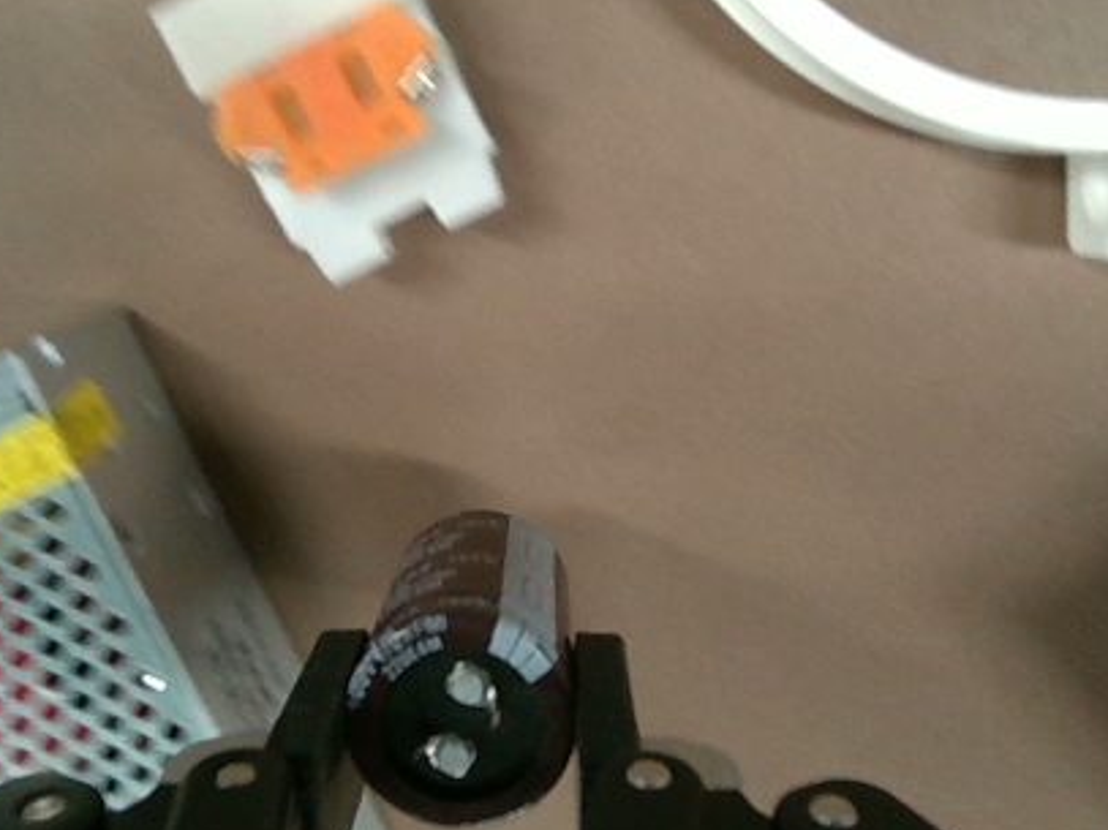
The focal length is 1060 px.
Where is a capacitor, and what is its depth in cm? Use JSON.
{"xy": [461, 657], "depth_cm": 13.5}
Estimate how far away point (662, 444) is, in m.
0.199
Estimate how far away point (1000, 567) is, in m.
0.201
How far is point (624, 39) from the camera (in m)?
0.183
